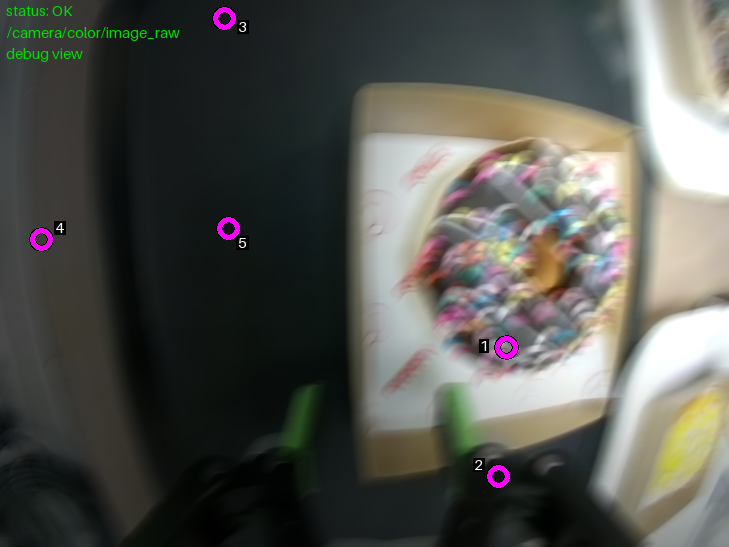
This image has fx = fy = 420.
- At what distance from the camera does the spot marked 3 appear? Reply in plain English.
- Depth: 13.4 centimetres.
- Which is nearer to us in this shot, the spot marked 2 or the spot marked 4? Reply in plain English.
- Going with the spot marked 2.
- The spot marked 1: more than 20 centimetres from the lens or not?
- No.
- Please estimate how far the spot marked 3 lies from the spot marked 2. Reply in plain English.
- Close to 18.0 centimetres.
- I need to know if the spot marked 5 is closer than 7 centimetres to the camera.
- No.
